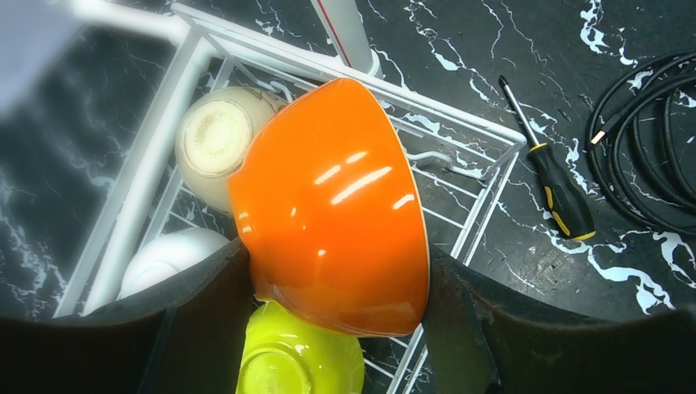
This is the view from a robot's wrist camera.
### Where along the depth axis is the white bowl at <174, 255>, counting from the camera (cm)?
28.3 centimetres

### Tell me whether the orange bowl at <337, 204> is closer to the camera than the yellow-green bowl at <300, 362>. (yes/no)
yes

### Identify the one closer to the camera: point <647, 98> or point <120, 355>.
point <120, 355>

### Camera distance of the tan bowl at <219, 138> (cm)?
26.3 centimetres

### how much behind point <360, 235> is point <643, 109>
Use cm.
18.5 centimetres

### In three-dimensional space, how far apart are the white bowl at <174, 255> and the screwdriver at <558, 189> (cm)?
31.5 centimetres

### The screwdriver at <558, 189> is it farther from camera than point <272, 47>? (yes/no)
yes

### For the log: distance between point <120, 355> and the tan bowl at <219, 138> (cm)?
22.7 centimetres

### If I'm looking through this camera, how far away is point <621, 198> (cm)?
29.3 centimetres

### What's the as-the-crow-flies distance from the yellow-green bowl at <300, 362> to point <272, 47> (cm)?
21.0 centimetres

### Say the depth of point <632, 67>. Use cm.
30.0 centimetres

